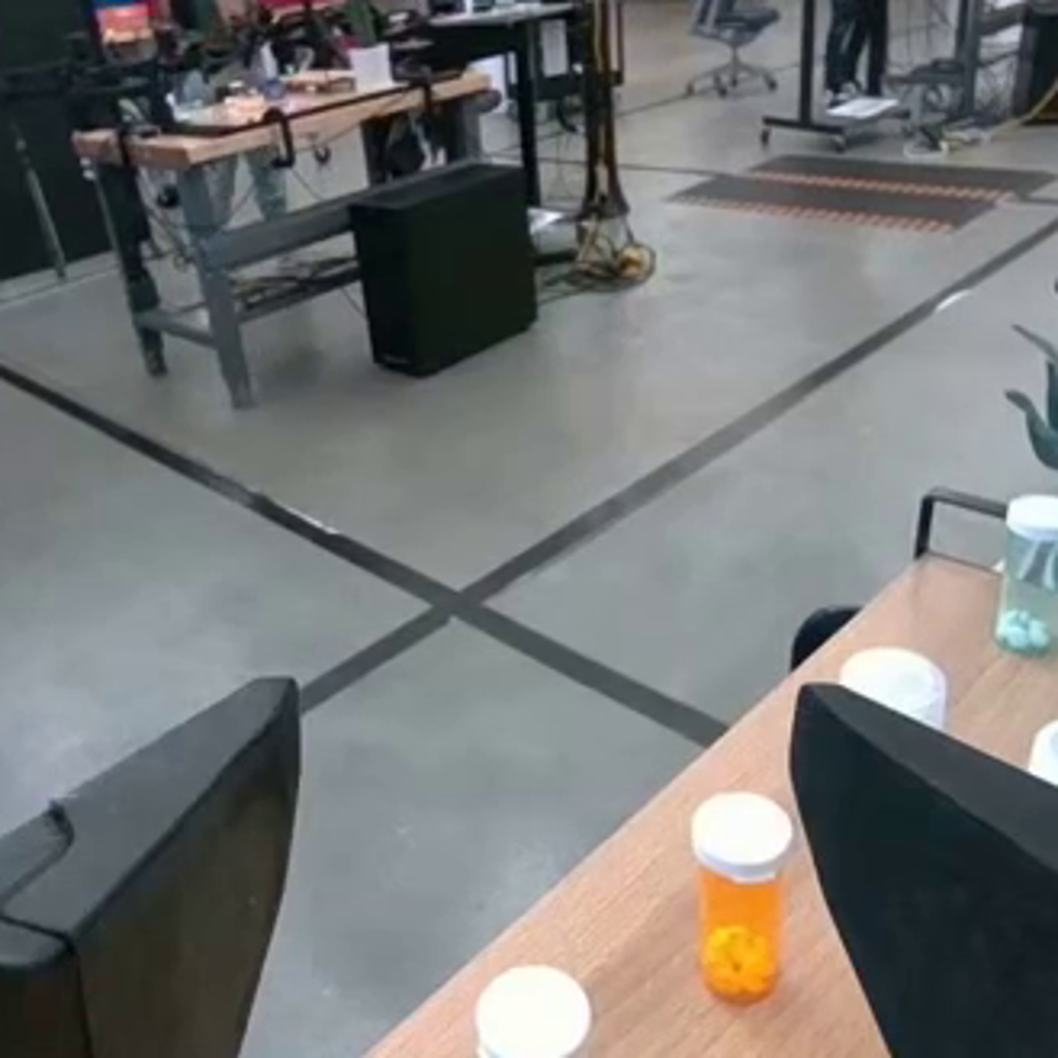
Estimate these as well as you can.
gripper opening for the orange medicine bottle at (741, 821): 22 millimeters
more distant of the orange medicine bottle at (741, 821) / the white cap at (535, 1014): the orange medicine bottle
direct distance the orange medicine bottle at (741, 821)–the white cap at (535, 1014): 79 millimeters
